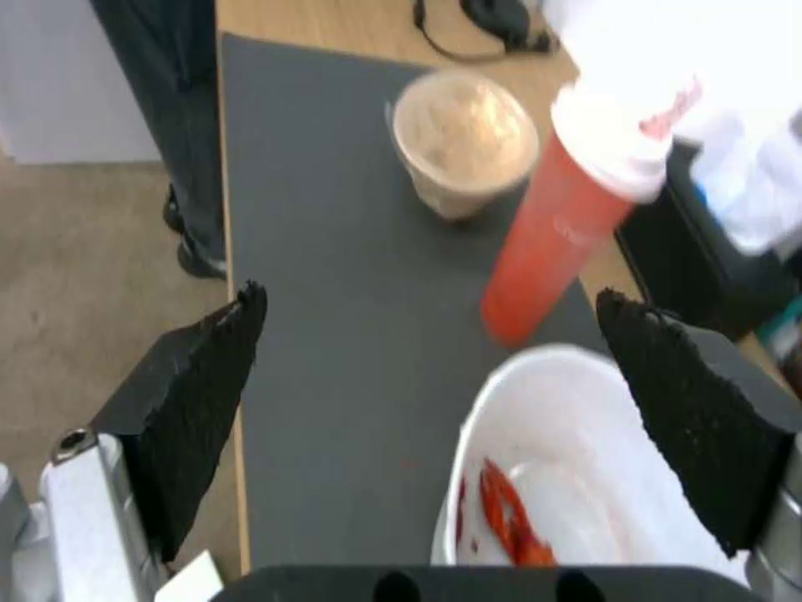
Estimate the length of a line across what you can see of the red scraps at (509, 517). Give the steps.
Actual size ≈ 3.0 cm
Edge pixels: (491, 529), (524, 508)
Size in the image = √((524 - 491)² + (529 - 508)²) = 39 px
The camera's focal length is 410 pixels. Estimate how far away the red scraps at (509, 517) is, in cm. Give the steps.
Distance from the camera = focal length × actual size / size in the image = 410 × 3.0 / 39 = 31.5 cm
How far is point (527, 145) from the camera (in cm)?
50.2
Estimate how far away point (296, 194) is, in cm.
43.4
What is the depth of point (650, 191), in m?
0.286
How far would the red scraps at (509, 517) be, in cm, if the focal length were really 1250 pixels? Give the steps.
Distance from the camera = focal length × actual size / size in the image = 1250 × 3.0 / 39 = 96.2 cm
